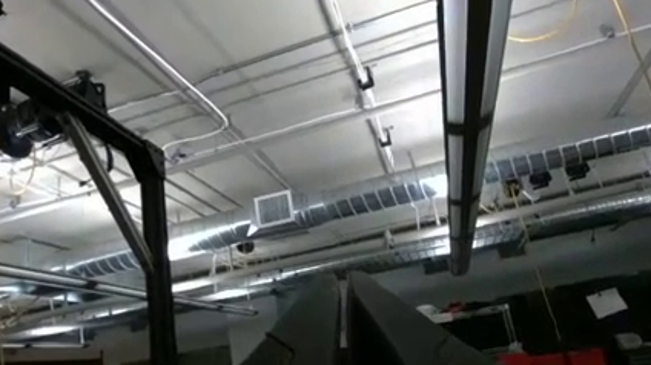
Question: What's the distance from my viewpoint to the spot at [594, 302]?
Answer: 466.2 centimeters

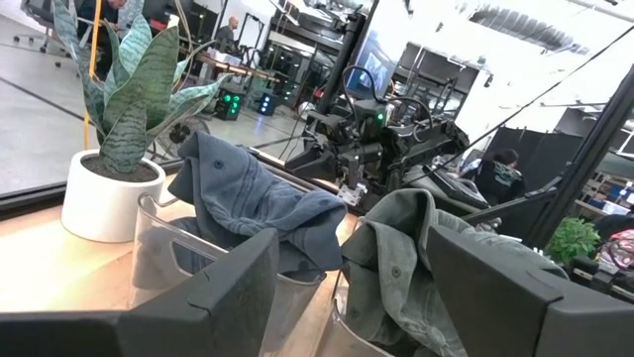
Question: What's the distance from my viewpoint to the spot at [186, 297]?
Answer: 6.3 centimeters

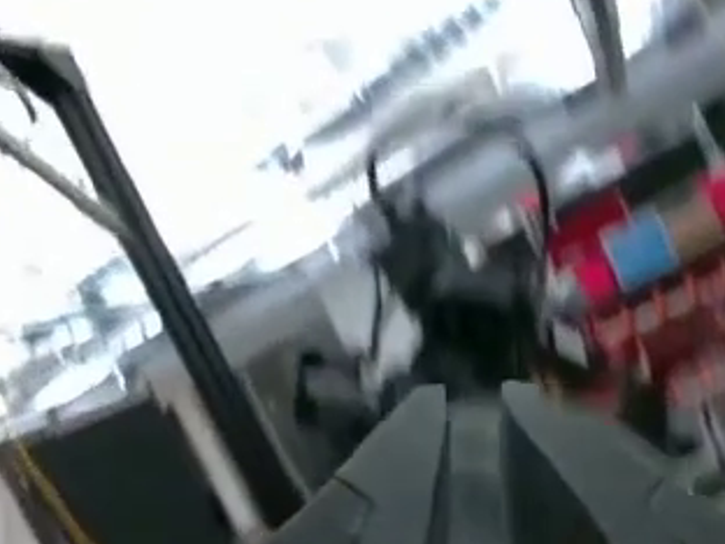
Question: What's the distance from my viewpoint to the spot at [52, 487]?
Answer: 270.7 centimeters

